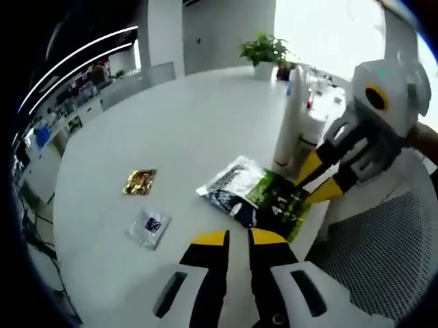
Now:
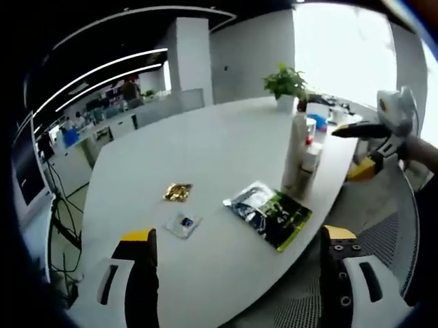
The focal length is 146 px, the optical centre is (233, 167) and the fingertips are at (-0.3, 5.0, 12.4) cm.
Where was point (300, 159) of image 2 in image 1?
[300, 127]
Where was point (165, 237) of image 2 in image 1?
[132, 248]
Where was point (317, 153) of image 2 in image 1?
[323, 119]
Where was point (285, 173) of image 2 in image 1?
[278, 147]
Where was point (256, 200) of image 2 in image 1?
[241, 184]
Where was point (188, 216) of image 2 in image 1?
[153, 216]
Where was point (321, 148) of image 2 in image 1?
[326, 113]
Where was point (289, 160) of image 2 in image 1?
[286, 129]
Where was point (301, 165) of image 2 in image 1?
[302, 135]
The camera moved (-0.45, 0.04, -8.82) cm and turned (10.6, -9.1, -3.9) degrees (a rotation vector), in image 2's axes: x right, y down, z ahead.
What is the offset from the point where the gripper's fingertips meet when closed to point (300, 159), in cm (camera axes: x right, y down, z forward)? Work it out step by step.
Match in image 1: (300, 127)
Lens distortion: small
Corrected for the turn = (300, 127) rotated by (-10.6, 9.1, 3.9) degrees = (330, 158)
Parallax in x = 330 - 300 = 30 px
Pixels from centre = 330 - 233 = 97 px
Depth = (focal length * move right - pixels from centre * move ahead) / parallax = (146 * (-0.45) - 97 * (-8.82)) / 30 = (-65.7 - (-855.54)) / 30 = 789.84 / 30 = 26.3 cm
Right of the camera: about 13.0 cm
Down from the camera: about -1.6 cm
From the fingertips = (right, down, depth) - fingertips = (13.0, -1.6, 26.3) - (-0.3, 5.0, 12.4) = (13.3, -6.6, 13.9) cm
Between the fingers? no
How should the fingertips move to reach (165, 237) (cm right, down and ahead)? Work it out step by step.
Match in image 1: (132, 248)
Lens distortion: too large to triangulate
Estimated depth: about 23.9 cm
Right of the camera: about -13.3 cm
Down from the camera: about 13.7 cm
From the fingertips = (right, down, depth) - fingertips = (-13.3, 13.7, 23.9) - (-0.3, 5.0, 12.4) = (-13.0, 8.7, 11.5) cm
Between the fingers? no
